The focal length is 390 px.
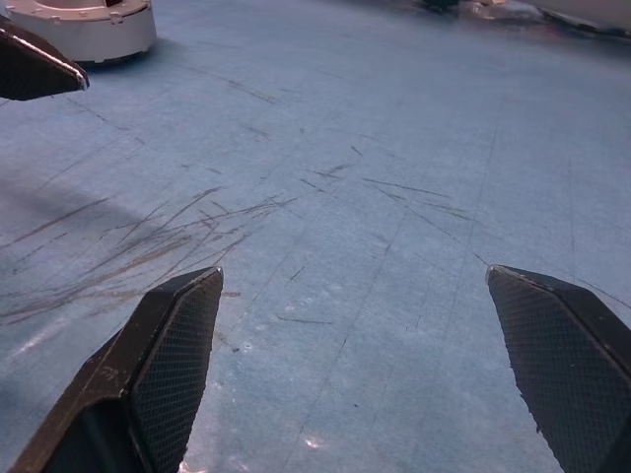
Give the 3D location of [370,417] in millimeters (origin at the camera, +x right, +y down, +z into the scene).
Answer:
(19, 57, 123)

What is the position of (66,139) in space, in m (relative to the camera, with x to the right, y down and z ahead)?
(-0.135, -0.055, 0.216)

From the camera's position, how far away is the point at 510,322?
3.61 inches

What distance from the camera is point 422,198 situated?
204 mm

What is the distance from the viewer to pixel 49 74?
0.439ft

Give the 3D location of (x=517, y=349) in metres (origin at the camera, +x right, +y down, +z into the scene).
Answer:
(0.048, 0.026, 0.089)

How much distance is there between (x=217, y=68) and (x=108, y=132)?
4.29 inches

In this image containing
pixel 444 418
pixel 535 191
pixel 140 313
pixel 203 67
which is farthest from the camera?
pixel 203 67

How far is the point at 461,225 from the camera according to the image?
0.19 metres

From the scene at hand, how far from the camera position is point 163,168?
0.20m

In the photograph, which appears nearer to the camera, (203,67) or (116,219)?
(116,219)

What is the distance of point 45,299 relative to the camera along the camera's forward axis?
14.3cm

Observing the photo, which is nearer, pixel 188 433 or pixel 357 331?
pixel 188 433

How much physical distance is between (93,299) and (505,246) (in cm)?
17.8

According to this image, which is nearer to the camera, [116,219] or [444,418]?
[444,418]

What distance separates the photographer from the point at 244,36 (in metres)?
0.35

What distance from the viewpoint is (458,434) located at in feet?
0.40

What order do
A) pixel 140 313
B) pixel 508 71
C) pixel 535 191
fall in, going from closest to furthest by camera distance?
pixel 140 313
pixel 535 191
pixel 508 71

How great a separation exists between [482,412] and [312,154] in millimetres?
153

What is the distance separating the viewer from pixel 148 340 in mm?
67

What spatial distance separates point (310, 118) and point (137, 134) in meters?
0.10

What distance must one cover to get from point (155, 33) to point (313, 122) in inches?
5.97

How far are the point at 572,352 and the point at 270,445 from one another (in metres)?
0.09
